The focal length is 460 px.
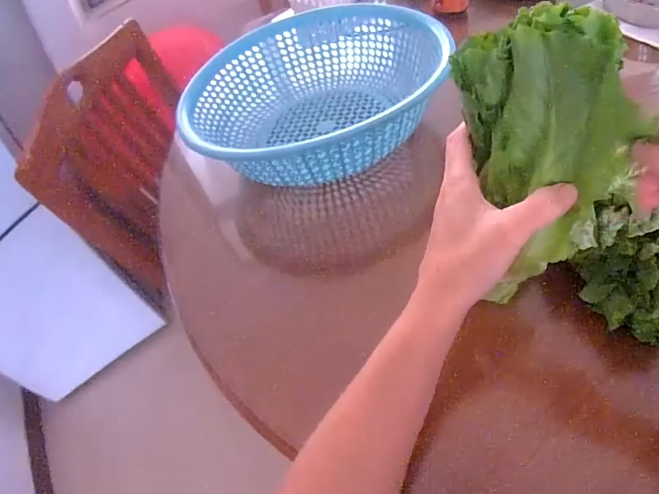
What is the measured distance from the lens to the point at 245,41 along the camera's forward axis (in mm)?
601

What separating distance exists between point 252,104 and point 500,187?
0.44m

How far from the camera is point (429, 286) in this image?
27.9 centimetres

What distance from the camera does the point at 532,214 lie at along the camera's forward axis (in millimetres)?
256

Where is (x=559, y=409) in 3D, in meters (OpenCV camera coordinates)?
(0.241, 0.171, 0.419)

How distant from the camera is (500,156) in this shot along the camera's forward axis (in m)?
0.28

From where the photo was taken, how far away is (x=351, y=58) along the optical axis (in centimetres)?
62.4

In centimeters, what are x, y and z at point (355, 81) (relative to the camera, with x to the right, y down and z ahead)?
(2.4, -23.2, 61.5)

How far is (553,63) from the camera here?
0.23 m

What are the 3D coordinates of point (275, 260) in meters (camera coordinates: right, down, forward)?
(-0.068, 0.015, 0.573)

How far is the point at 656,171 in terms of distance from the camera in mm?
211

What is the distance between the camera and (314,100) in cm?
62.1

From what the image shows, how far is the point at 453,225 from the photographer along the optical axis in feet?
0.92
